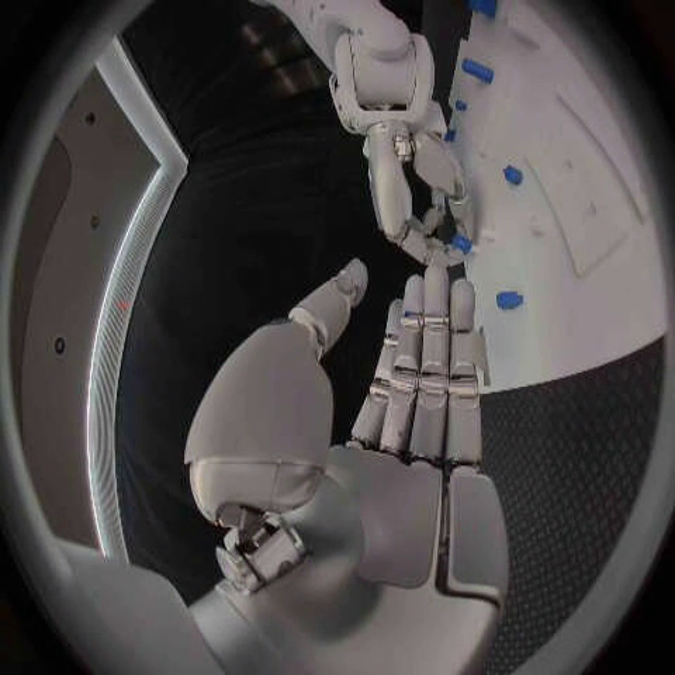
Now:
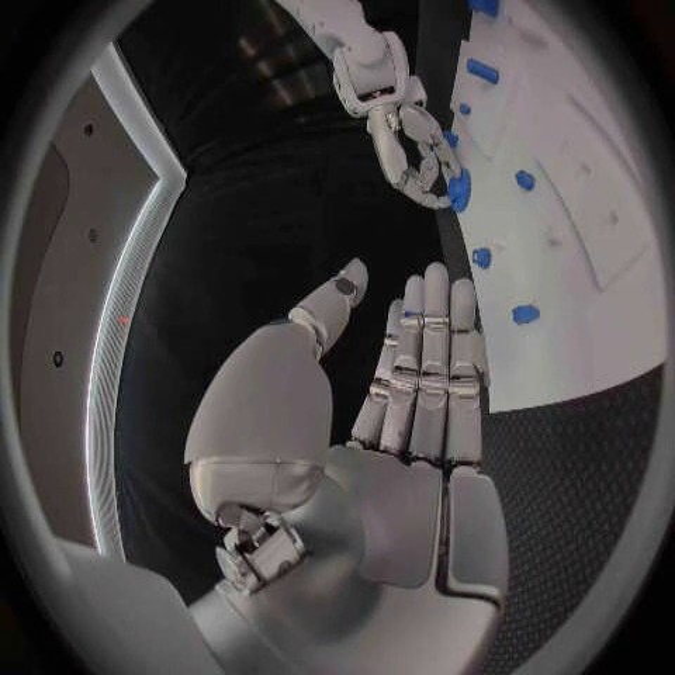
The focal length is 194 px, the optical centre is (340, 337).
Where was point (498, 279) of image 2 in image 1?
[486, 268]
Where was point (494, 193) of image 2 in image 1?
[485, 188]
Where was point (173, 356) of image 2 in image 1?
[174, 340]
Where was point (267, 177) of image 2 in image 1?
[269, 166]
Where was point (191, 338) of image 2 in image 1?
[193, 322]
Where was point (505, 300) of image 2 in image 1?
[492, 288]
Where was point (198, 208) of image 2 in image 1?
[200, 195]
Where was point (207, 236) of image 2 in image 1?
[209, 223]
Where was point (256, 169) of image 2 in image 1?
[258, 157]
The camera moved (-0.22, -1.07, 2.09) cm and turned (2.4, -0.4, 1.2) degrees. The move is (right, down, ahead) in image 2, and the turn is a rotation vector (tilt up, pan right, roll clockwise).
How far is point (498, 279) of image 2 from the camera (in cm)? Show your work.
Same point in image 1: (486, 268)
Lens distortion: too large to triangulate
Depth by eye ≈ 19.7 cm
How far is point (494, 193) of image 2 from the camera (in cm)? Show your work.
Same point in image 1: (485, 188)
Lens distortion: too large to triangulate
Depth by eye ≈ 18.0 cm
